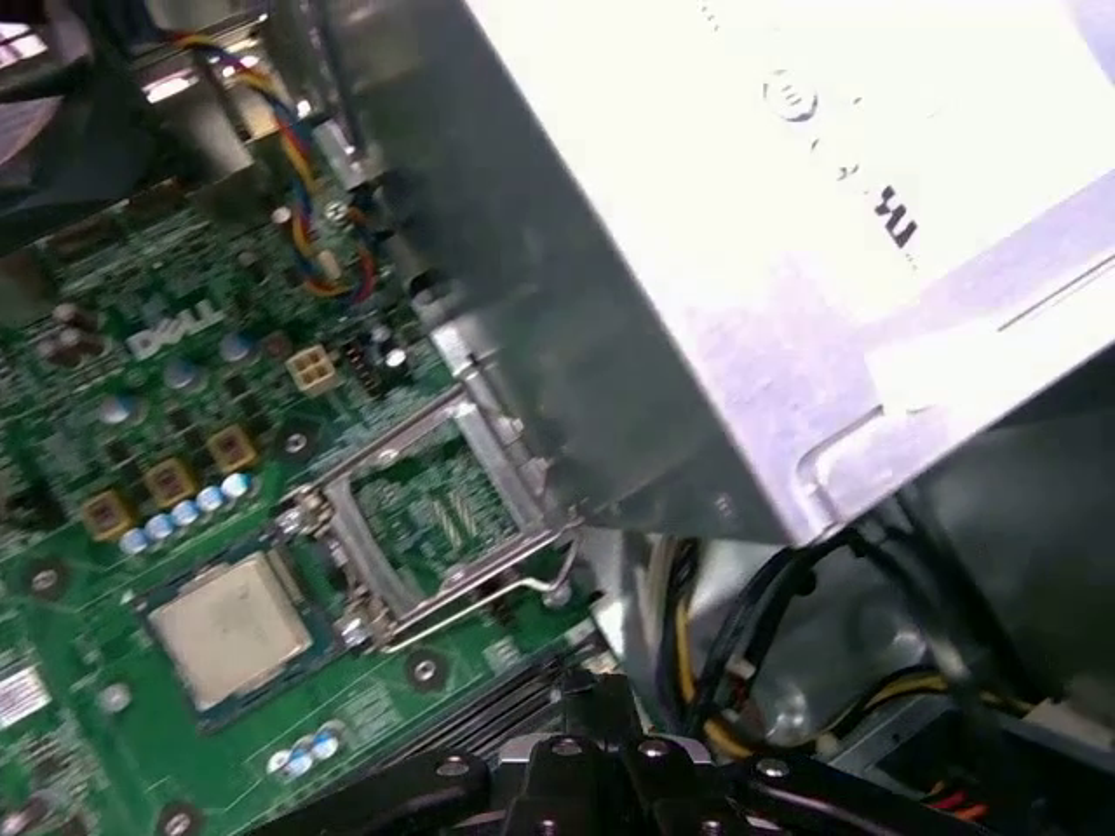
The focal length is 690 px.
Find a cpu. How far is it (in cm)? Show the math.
Location: (236, 624)
Edge pixels: (174, 662), (288, 597)
Size in pixels = √((288 − 174)² + (662 − 597)²) = 131 px
Real size ≈ 3.4 cm
Distance = focal length × real size / size in pixels = 690 × 3.4 / 131 = 17.9 cm
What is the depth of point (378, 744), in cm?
19.1
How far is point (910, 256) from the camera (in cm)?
7.3
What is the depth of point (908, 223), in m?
0.07
